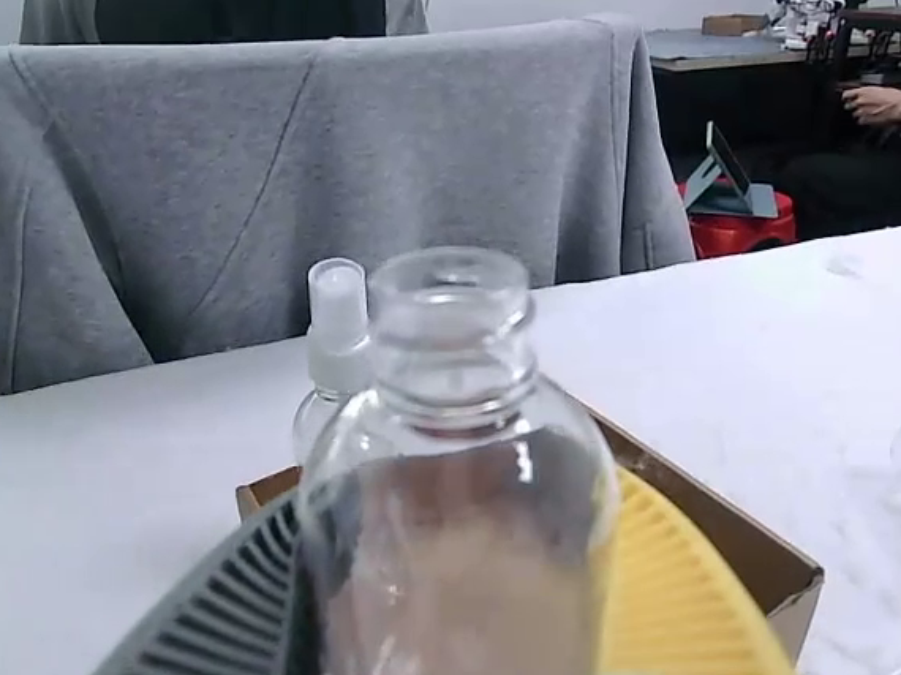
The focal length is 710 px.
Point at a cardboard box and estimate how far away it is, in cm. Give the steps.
Pixel: (734, 24)
Opposite edges: (702, 25), (765, 25)
Size in the image = 765 - 702 = 63 px
True size: about 16.0 cm
Distance from the camera = focal length * true size / size in the image = 710 * 16.0 / 63 = 180.3 cm
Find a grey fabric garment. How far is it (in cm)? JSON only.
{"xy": [147, 198], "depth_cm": 42.5}
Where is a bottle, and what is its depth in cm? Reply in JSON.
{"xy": [337, 291], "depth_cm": 23.6}
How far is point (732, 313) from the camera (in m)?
0.50
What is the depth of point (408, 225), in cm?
47.1
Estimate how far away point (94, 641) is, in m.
0.29
